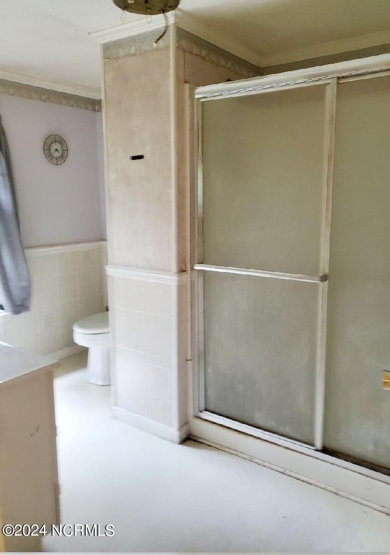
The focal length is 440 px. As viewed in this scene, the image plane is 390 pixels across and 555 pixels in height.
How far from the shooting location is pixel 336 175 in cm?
192

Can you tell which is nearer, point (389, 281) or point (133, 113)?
point (389, 281)

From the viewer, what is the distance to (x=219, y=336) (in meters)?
2.41

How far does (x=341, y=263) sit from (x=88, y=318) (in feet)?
6.89

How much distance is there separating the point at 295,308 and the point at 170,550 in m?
1.16

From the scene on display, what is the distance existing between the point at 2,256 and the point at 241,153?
195 cm

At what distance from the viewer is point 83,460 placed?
91.0 inches

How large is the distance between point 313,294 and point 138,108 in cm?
134

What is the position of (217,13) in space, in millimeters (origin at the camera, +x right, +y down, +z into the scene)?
(112, -1293, 2152)

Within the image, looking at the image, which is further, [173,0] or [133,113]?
[133,113]

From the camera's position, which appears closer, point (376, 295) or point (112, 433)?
point (376, 295)

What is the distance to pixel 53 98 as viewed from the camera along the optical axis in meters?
3.46

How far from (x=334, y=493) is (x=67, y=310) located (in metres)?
2.54

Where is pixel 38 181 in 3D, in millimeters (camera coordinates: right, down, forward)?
(-1231, -753, 3441)

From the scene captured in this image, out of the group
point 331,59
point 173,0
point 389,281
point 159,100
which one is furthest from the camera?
point 331,59

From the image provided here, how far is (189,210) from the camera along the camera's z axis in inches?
93.0

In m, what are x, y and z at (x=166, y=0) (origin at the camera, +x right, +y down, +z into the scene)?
(-0.08, -0.78, 1.24)

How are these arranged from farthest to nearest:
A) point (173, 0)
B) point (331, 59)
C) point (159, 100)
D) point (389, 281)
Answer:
point (331, 59)
point (159, 100)
point (389, 281)
point (173, 0)

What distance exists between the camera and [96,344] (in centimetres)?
316

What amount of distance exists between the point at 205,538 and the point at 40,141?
295cm

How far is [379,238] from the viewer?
1.85 m

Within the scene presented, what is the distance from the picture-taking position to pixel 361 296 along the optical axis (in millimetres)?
1925

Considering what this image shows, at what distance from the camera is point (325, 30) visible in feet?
7.85
